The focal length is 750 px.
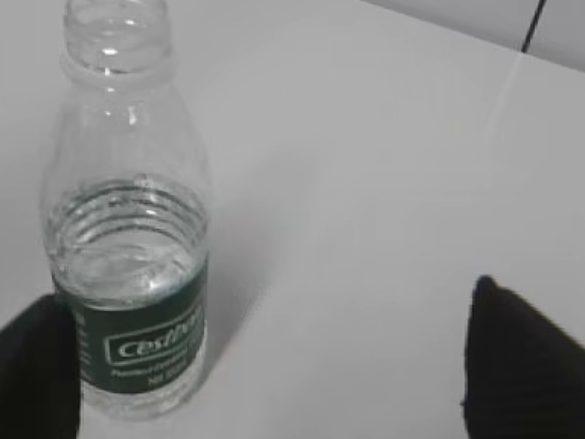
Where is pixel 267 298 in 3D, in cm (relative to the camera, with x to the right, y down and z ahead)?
(-1.2, 3.7, 35.7)

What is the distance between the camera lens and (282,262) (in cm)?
37.3

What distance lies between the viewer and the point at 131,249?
0.242 metres

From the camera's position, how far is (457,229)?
402mm

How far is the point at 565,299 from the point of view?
1.230 feet

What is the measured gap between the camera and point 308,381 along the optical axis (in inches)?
12.91

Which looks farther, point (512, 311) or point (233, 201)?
point (233, 201)

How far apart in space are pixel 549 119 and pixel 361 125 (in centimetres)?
12.3

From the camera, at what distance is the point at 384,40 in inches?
20.57

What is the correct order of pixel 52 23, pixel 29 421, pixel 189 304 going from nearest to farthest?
pixel 29 421
pixel 189 304
pixel 52 23

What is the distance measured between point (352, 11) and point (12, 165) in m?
0.273

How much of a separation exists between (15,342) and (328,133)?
35.9 cm

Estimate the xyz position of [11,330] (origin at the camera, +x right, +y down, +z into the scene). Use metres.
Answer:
(-0.039, 0.015, 0.104)

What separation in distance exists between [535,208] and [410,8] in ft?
0.686

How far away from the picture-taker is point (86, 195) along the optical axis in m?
0.227

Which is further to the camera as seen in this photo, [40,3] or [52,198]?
[40,3]

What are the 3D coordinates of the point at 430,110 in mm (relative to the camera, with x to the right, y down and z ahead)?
(87, -69, 472)

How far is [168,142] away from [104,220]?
3.1 centimetres

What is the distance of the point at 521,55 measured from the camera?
1.723ft

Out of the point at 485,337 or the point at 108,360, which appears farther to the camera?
the point at 108,360

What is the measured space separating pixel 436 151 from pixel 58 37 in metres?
0.256

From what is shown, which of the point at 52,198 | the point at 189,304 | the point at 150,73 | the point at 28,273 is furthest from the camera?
the point at 28,273

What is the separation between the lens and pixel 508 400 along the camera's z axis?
10.4 cm
